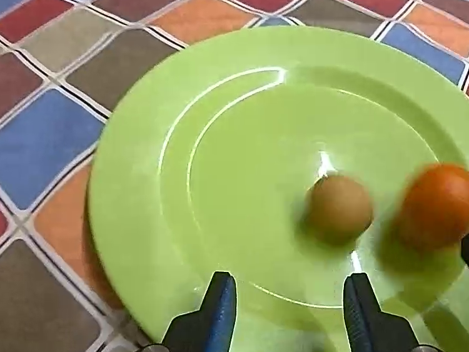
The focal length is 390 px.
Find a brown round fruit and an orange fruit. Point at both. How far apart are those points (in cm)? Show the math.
Brown round fruit: pixel (341, 208), depth ≈ 15.9 cm
Orange fruit: pixel (438, 211), depth ≈ 15.2 cm
Difference across the image ≈ 4.0 cm
Depth difference = 15.9 - 15.2 = 0.7 cm
Distance = sqrt(difference across the image^2 + depth difference^2) = sqrt(4.0^2 + 0.7^2) = 4.1 cm
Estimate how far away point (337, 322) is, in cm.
14.5
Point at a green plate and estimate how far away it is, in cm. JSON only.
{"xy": [212, 154], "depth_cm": 18.8}
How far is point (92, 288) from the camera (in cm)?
14.6
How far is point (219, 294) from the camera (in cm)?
10.3
